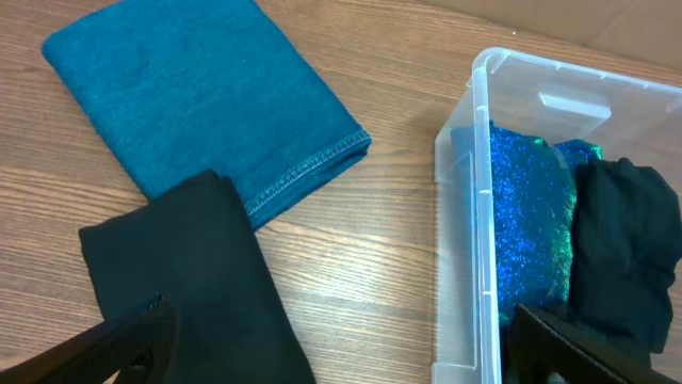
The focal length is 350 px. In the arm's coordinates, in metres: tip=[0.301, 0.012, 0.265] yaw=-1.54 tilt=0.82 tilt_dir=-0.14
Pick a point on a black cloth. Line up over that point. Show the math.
Black cloth: pixel (626, 230)
Spot straight below the gripper: (291, 317)
Gap right in the picture ≈ 0.333 m
Gap up in the picture ≈ 0.084 m
Picture right, in the arm's axes = (cos(yaw), sin(yaw)) = (cos(-1.54), sin(-1.54)) = (0.031, -1.000)
Picture up, in the arm's axes = (-sin(yaw), cos(yaw)) = (1.000, 0.031)
Move = gap right · picture right + gap up · picture up = 0.333 · (0.031, -1.000) + 0.084 · (1.000, 0.031) = (0.094, -0.330) m
New position = tip + move = (0.301, 0.012) + (0.094, -0.330) = (0.395, -0.318) m
Distance to move = √(0.094² + (-0.330)²) = 0.343 m
Lined up before moving (within 0.02 m)? 0.343 ≥ 0.02, so no
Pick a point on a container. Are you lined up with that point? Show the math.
Container: pixel (555, 100)
Spot straight below the gripper: (291, 317)
Gap right in the picture ≈ 0.271 m
Gap up in the picture ≈ 0.225 m
Picture right, in the arm's axes = (cos(yaw), sin(yaw)) = (cos(-1.54), sin(-1.54)) = (0.031, -1.000)
Picture up, in the arm's axes = (-sin(yaw), cos(yaw)) = (1.000, 0.031)
Move = gap right · picture right + gap up · picture up = 0.271 · (0.031, -1.000) + 0.225 · (1.000, 0.031) = (0.233, -0.264) m
New position = tip + move = (0.301, 0.012) + (0.233, -0.264) = (0.534, -0.252) m
Distance to move = √(0.233² + (-0.264)²) = 0.352 m
Lined up (within 0.02 m)? 0.352 ≥ 0.02, so no
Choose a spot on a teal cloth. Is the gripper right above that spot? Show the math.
Teal cloth: pixel (203, 96)
Spot straight below the gripper: (291, 317)
Gap right in the picture ≈ -0.105 m
Gap up in the picture ≈ 0.213 m
Picture right, in the arm's axes = (cos(yaw), sin(yaw)) = (cos(-1.54), sin(-1.54)) = (0.031, -1.000)
Picture up, in the arm's axes = (-sin(yaw), cos(yaw)) = (1.000, 0.031)
Move = gap right · picture right + gap up · picture up = -0.105 · (0.031, -1.000) + 0.213 · (1.000, 0.031) = (0.210, 0.112) m
New position = tip + move = (0.301, 0.012) + (0.210, 0.112) = (0.511, 0.124) m
Distance to move = √(0.210² + 0.112²) = 0.238 m
Lined up (within 0.02 m)? 0.238 ≥ 0.02, so no
